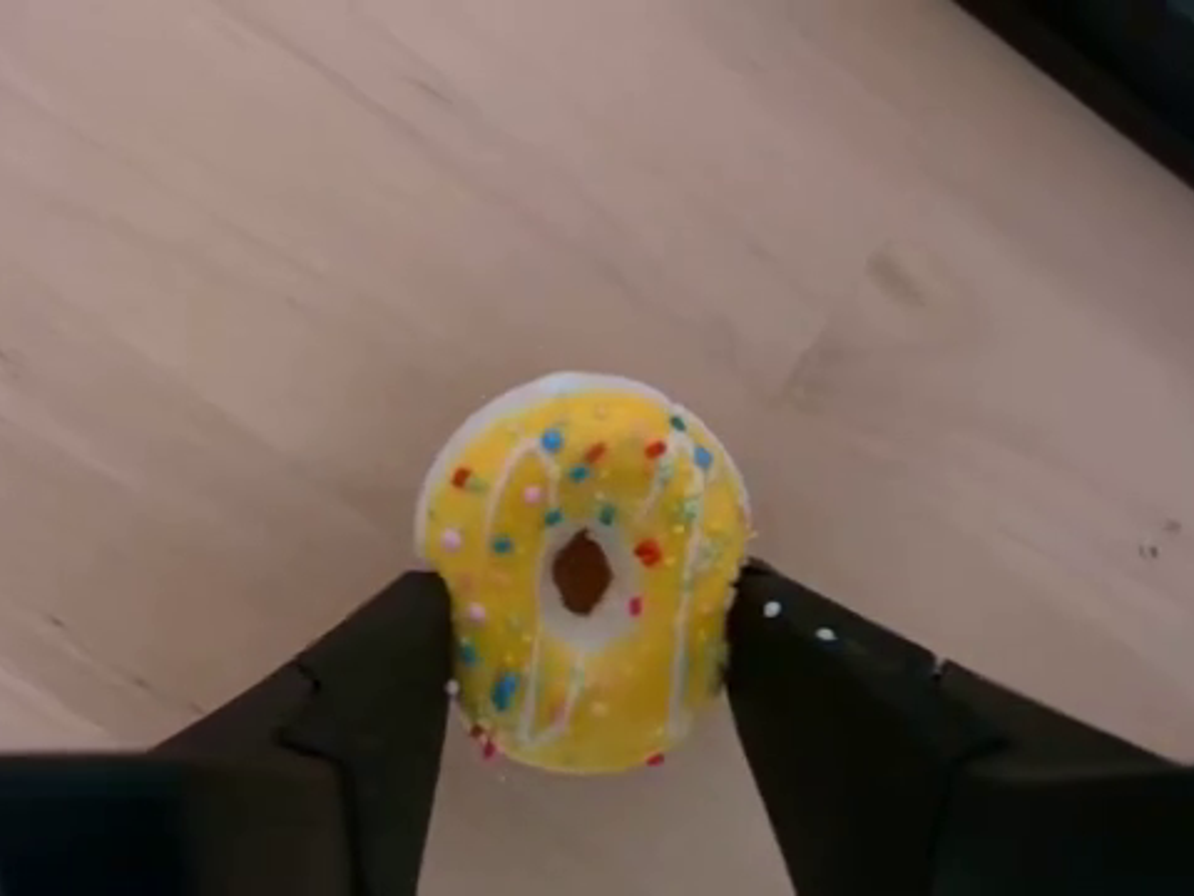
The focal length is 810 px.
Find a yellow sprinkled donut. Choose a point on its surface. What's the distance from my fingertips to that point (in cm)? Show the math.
Where the fingertips would meet: at (588, 589), depth: about 10.9 cm
Yellow sprinkled donut: at (580, 571), depth: about 9.7 cm
Forward = object depth - fingertip depth = 9.7 - 10.9 = -1.2 cm
Right of the fingertips: about -0.2 cm
Down from the fingertips: about -0.4 cm
Straight-line distance = sqrt(forward^2 + right^2 + down^2) = sqrt((-1.2)^2 + (-0.2)^2 + (-0.4)^2) = 1.3 cm
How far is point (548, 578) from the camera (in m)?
0.10
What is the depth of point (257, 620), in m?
0.11
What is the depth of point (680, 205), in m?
0.11
